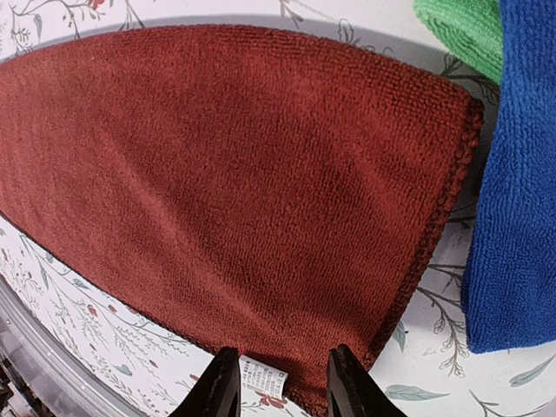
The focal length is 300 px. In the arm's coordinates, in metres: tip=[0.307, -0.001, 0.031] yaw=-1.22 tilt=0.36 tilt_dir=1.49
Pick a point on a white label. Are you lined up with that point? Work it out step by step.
White label: at (261, 378)
Going straight down, the gripper lands at: (299, 324)
Error right in the picture ~ -0.015 m
Error up in the picture ~ -0.031 m
Picture right, in the arm's axes = (cos(yaw), sin(yaw)) = (cos(-1.22), sin(-1.22)) = (0.344, -0.939)
Picture up, in the arm's axes = (-sin(yaw), cos(yaw)) = (0.939, 0.344)
Move = error right * picture right + error up * picture up = -0.015 * (0.344, -0.939) + (-0.031) * (0.939, 0.344) = (-0.034, 0.003) m
New position = tip + move = (0.307, -0.001) + (-0.034, 0.003) = (0.273, 0.002) m
Distance to move = sqrt((-0.034)**2 + 0.003**2) = 0.034 m
Lined up (within 0.02 m)? 0.034 >= 0.02, so no
